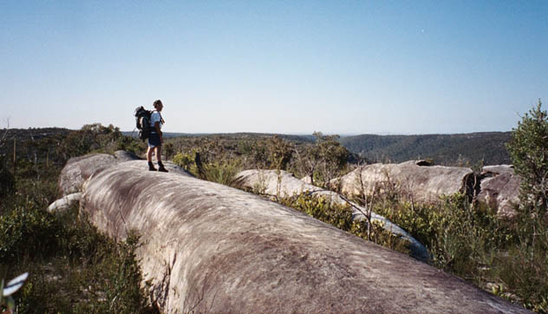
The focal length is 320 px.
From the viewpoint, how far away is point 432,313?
1.42 m

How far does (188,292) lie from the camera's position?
2256mm

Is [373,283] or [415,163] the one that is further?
[415,163]

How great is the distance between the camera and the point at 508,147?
6.89 metres

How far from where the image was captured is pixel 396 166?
9.49m

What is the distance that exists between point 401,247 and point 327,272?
11.0 ft

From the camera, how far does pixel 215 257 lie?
2.24m

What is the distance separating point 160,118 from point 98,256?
442 centimetres

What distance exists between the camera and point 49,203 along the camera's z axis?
8375 millimetres

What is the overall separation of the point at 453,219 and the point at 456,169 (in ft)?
9.55

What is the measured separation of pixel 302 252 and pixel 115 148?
15.3m

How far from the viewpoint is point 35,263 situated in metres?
4.06

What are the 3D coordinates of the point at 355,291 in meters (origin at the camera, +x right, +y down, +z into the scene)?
(0.41, 0.67, 1.60)

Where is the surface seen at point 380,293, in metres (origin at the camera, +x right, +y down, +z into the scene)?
(0.52, 0.67, 1.57)

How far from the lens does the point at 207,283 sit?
2.10 meters

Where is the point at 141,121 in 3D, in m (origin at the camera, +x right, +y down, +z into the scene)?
(-3.18, -0.84, 7.67)

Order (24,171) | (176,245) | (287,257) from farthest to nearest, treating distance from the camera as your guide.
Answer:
(24,171) > (176,245) > (287,257)

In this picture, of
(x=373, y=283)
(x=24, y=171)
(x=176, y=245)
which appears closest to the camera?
(x=373, y=283)

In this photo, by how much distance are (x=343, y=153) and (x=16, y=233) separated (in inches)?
947

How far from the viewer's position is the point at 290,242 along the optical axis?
216 centimetres

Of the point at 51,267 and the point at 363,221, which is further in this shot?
the point at 363,221

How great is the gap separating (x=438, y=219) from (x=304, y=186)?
2.69 m
